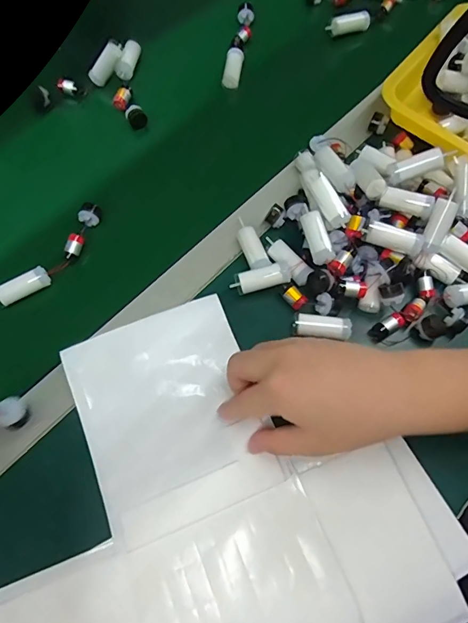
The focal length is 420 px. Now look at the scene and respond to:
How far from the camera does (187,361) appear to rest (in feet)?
1.265

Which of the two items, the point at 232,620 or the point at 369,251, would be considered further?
the point at 369,251

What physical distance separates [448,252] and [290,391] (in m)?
0.227

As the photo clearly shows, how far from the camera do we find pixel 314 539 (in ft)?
1.092

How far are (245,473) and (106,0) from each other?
2.434 feet

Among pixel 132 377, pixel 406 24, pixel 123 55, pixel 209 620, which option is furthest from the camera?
pixel 406 24

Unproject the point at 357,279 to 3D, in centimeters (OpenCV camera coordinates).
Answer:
(11.9, -3.1, 40.4)

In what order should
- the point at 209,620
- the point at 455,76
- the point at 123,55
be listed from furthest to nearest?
the point at 123,55, the point at 455,76, the point at 209,620

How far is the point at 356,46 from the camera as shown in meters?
0.612

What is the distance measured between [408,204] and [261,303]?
16.8cm

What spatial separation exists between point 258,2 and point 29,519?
0.711 m

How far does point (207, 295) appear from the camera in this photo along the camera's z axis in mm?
397

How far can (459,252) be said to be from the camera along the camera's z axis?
0.397 m

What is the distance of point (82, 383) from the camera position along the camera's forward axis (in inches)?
14.70

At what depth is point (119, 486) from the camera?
13.85 inches

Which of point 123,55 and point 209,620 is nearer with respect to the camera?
point 209,620

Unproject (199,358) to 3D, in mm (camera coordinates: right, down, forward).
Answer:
(-32, 43, 387)

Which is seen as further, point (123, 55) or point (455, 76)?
point (123, 55)

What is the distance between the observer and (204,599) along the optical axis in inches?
12.67

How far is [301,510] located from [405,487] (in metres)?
0.089

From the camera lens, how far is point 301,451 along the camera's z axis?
31.6cm

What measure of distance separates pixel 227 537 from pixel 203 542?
0.020m

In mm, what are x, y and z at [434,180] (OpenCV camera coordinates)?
(201, -131, 422)
